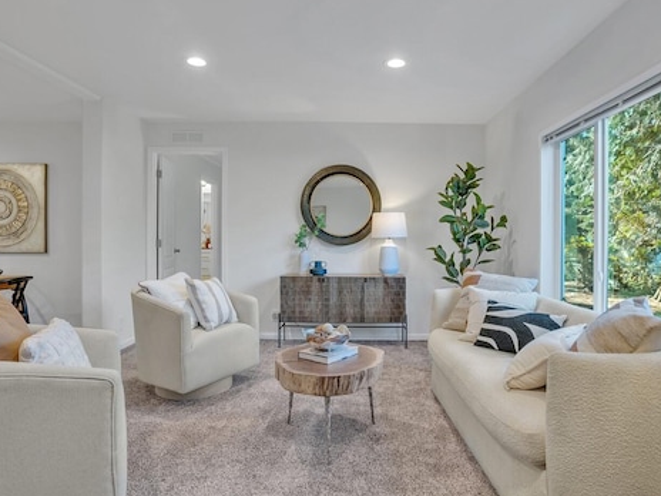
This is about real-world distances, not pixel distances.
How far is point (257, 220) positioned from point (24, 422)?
136 inches

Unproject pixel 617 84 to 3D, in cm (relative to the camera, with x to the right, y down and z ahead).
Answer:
(168, -95, 222)

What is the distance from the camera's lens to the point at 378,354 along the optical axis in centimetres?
251

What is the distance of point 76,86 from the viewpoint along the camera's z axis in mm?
3698

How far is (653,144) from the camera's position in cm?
216

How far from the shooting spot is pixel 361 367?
2.27 metres

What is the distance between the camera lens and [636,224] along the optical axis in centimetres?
229

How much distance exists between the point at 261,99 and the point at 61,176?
8.75 feet

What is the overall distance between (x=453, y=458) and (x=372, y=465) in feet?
1.39

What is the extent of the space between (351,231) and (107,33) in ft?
9.17

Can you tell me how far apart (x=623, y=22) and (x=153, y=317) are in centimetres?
342

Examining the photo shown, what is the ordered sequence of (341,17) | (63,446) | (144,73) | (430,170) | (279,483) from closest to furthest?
1. (63,446)
2. (279,483)
3. (341,17)
4. (144,73)
5. (430,170)

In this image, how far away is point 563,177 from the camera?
314cm

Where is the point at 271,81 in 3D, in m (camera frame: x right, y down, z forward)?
(-0.49, -1.41, 3.50)

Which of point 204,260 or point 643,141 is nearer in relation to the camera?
point 643,141

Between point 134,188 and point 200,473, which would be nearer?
point 200,473

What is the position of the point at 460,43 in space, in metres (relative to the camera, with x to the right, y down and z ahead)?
(0.89, -1.38, 2.66)

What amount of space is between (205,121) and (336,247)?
2.06m

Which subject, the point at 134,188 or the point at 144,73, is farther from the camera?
the point at 134,188

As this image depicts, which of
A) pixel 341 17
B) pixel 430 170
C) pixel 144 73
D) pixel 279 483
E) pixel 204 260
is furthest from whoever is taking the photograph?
pixel 204 260

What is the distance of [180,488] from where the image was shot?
1941 mm

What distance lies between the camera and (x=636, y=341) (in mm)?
1446

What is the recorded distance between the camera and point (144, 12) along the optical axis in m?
2.45
